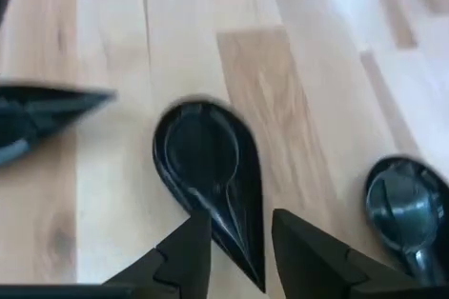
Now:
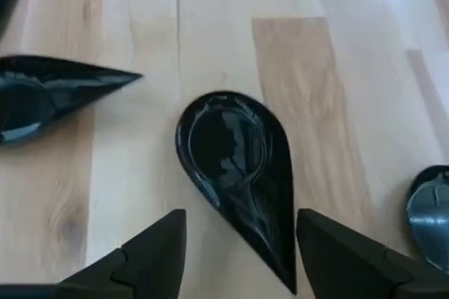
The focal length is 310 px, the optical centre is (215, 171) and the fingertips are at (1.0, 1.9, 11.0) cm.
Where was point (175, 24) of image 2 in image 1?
[145, 40]
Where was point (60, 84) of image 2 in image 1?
[40, 107]
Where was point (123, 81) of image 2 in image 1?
[99, 101]
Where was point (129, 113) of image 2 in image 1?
[108, 129]
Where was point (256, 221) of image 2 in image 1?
[229, 224]
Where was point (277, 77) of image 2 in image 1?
[243, 86]
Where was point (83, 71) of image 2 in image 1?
[60, 95]
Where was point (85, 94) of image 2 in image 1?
[64, 115]
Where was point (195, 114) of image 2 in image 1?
[169, 126]
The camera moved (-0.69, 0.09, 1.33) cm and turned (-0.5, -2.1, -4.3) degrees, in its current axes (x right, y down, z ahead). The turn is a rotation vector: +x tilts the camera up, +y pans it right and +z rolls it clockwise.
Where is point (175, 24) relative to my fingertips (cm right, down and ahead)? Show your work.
Same point in image 1: (145, 40)
Lens distortion: small
Without the rotation = (145, 40) rotated by (0.5, 2.1, 4.3) degrees = (167, 33)
Shift in y = 33 - 24 = 9 px, too small to triangulate
Depth: about 18.1 cm
Right of the camera = (x - centre x) * depth / focal length = (175 - 215) * 18.1 / 310 = -2.3 cm
Down from the camera = (y - centre y) * depth / focal length = (24 - 171) * 18.1 / 310 = -8.6 cm
From the fingertips = (right, down, depth) - fingertips = (-2.3, -8.6, 18.1) - (1.0, 1.9, 11.0) = (-3.3, -10.5, 7.1) cm
Is that point where the fingertips would close? no
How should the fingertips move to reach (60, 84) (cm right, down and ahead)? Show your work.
Same point in image 1: (40, 107)
Lens distortion: small
Without the rotation = (40, 107) rotated by (0.5, 2.1, 4.3) degrees = (60, 93)
Shift in y = 93 - 84 = 9 px, too small to triangulate
Depth: about 14.6 cm
Right of the camera = (x - centre x) * depth / focal length = (60 - 215) * 14.6 / 310 = -7.3 cm
Down from the camera = (y - centre y) * depth / focal length = (84 - 171) * 14.6 / 310 = -4.1 cm
From the fingertips = (right, down, depth) - fingertips = (-7.3, -4.1, 14.6) - (1.0, 1.9, 11.0) = (-8.3, -6.0, 3.6) cm
Is that point where the fingertips would close? no
